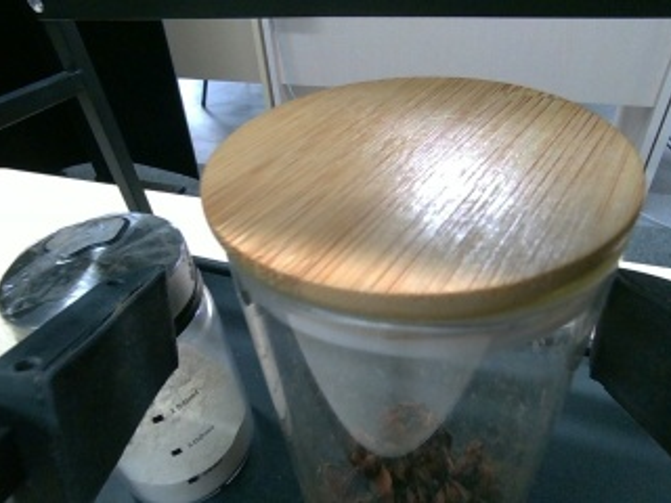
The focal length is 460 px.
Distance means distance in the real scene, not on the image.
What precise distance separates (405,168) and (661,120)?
1.476 metres

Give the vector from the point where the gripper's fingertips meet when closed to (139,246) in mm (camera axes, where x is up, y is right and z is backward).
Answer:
(8, -71, -30)

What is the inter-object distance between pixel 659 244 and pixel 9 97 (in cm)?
150.0

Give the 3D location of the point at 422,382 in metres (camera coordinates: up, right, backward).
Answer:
(-0.018, 0.012, -0.063)

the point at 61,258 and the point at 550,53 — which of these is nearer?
the point at 61,258

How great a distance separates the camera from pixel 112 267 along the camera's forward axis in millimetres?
135

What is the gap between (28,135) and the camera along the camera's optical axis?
119.0cm

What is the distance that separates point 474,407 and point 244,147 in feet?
0.189

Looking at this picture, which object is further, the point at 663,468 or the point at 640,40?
the point at 640,40

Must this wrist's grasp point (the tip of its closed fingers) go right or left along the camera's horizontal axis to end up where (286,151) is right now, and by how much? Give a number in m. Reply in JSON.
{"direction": "left", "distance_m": 0.018}

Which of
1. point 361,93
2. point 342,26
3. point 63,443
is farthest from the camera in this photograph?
point 342,26

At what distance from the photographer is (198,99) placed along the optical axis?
2361 millimetres

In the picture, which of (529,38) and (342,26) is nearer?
(529,38)

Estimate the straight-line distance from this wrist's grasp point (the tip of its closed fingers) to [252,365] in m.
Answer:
0.146

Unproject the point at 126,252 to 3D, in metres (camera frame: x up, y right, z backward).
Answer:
(0.000, -0.064, -0.140)

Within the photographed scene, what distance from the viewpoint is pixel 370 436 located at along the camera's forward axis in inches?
3.03

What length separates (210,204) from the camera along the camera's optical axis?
66 mm

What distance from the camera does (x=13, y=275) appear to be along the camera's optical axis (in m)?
0.135

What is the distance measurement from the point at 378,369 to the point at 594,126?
5.4 cm

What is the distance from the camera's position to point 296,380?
0.243 ft

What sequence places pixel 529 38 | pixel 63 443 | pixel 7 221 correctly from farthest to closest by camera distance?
pixel 529 38 > pixel 7 221 > pixel 63 443

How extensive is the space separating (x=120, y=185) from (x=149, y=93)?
1028mm

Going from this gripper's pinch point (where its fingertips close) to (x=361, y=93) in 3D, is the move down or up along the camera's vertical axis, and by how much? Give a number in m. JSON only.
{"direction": "up", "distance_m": 0.040}

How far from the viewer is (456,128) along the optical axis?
0.262 feet

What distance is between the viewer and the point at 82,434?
66 mm

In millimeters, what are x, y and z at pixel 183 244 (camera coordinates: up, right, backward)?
(2, -48, -144)

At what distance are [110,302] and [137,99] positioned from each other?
1.283m
